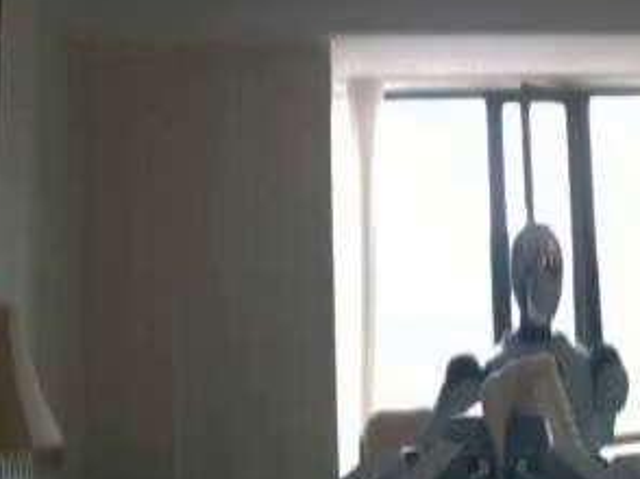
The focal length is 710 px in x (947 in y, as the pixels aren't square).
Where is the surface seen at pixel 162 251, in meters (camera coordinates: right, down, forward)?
(-0.719, 0.038, 3.569)

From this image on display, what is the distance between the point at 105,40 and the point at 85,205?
600 millimetres

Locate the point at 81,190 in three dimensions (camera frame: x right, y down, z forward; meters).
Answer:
(-1.065, -0.175, 3.527)

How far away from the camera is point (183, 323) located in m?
3.543

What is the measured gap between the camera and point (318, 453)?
3.461 m

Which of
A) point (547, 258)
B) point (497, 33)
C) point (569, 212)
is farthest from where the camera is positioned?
point (569, 212)

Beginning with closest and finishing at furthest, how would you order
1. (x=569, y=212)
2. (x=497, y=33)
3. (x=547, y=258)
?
1. (x=547, y=258)
2. (x=497, y=33)
3. (x=569, y=212)

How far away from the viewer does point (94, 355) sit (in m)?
3.502

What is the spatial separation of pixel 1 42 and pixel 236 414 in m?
1.552

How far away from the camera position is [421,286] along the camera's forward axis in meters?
4.595

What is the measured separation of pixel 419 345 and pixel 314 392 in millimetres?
1222

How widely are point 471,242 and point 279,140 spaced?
63.23 inches

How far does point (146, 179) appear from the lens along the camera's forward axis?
358.7 centimetres

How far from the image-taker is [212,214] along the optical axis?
11.802 ft

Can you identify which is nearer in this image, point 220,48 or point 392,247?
point 220,48

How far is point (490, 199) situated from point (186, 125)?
2076mm

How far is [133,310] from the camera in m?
3.536

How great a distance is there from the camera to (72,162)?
11.292 feet

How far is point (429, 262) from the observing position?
4.618 m

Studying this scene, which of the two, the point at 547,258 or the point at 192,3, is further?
the point at 192,3

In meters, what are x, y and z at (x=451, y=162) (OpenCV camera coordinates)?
(0.898, -0.392, 4.705)

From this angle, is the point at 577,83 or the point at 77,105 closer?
the point at 77,105

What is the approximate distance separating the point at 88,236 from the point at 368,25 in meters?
1.506
